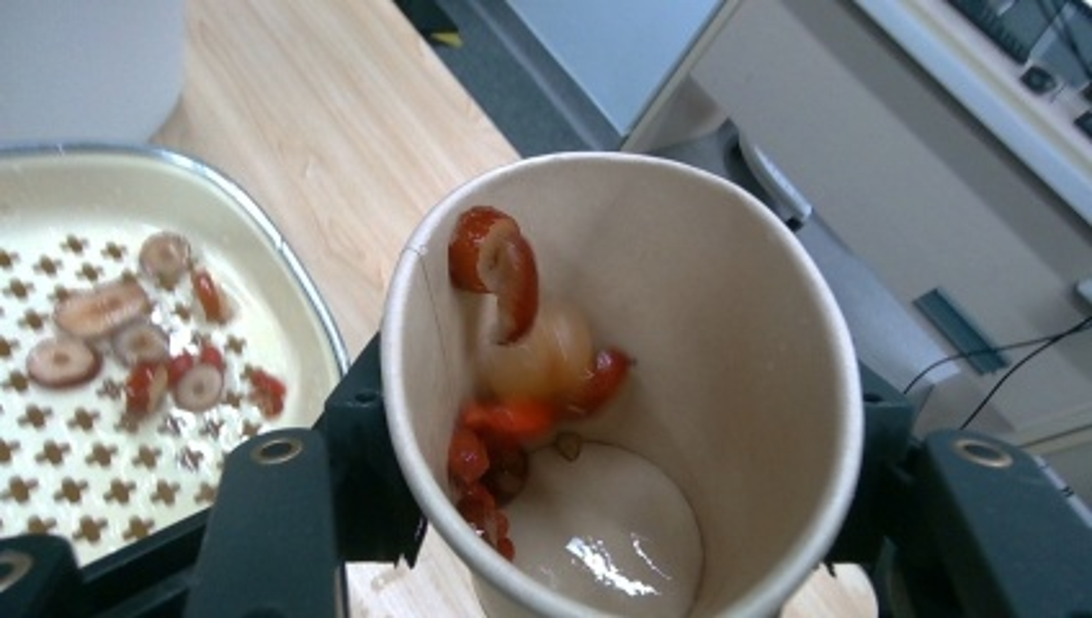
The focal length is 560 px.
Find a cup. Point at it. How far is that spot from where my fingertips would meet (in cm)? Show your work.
Where the fingertips would meet: at (588, 341), depth ≈ 11.2 cm
Cup: at (719, 320), depth ≈ 10.6 cm
Forward = object depth − fingertip depth = 10.6 − 11.2 = -0.6 cm
Right of the fingertips ≈ 2.4 cm
Down from the fingertips ≈ -0.4 cm
Distance = √(forward² + right² + down²) = √((-0.6)² + 2.4² + (-0.4)²) = 2.5 cm
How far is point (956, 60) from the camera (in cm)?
102.7
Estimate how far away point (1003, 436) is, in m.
1.212
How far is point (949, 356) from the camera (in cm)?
123.1
